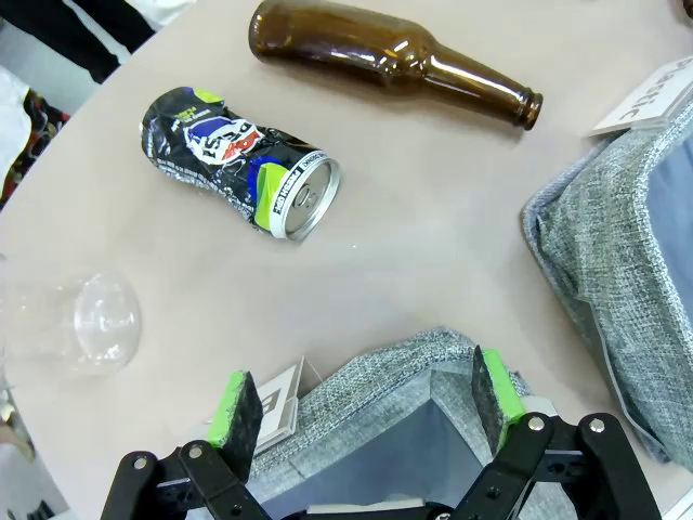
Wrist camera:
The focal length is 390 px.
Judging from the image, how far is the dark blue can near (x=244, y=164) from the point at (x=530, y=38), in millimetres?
229
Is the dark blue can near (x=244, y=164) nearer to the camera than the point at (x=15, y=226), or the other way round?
dark blue can near (x=244, y=164)
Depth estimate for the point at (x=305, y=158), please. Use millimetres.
201
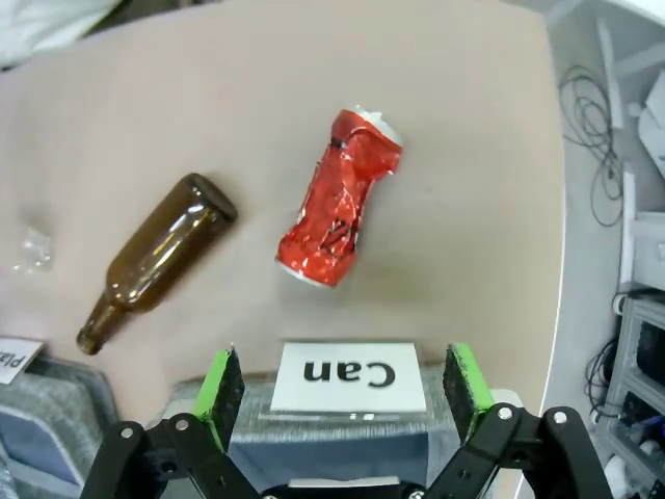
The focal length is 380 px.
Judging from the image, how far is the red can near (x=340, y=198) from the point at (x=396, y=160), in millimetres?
51
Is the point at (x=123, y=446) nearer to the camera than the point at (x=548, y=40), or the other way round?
point at (x=123, y=446)
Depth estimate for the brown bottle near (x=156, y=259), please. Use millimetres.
262
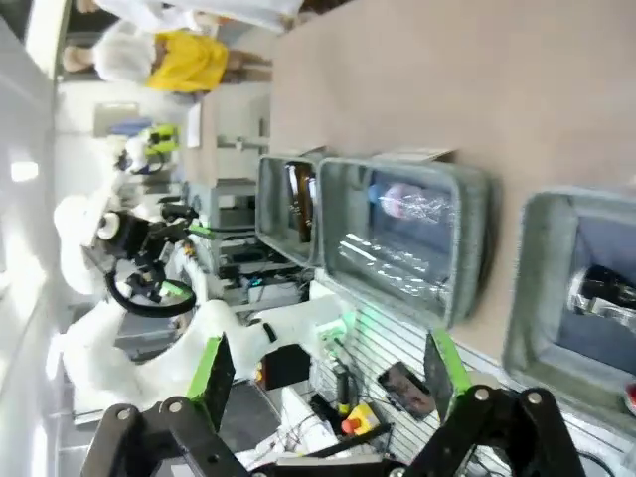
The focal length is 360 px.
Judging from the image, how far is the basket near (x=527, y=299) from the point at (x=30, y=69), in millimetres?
5071
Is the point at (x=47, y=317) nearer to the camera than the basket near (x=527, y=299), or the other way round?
basket near (x=527, y=299)
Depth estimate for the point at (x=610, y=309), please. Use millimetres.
288
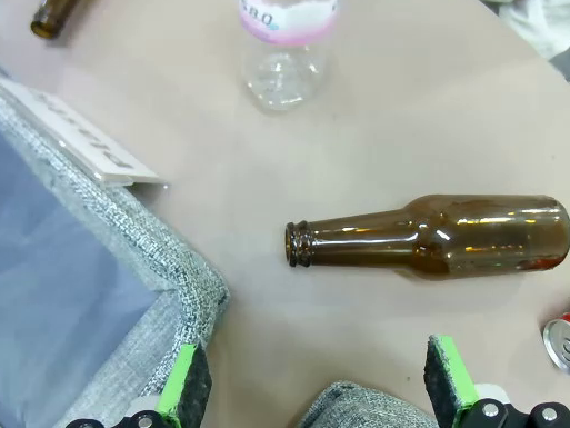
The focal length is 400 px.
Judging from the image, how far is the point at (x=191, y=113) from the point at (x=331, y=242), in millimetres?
132
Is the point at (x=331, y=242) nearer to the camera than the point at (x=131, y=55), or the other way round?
point at (x=331, y=242)
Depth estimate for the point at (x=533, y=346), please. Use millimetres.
263
